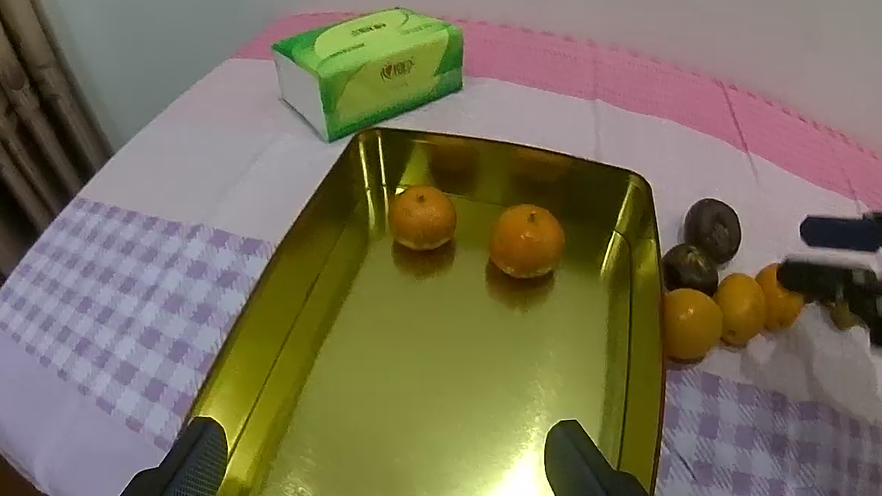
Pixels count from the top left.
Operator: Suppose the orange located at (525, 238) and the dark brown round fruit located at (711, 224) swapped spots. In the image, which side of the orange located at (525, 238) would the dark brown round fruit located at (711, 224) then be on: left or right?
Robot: left
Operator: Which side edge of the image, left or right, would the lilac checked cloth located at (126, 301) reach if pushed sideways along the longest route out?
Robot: right
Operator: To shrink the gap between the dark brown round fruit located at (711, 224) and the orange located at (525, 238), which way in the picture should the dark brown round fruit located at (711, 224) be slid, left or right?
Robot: left
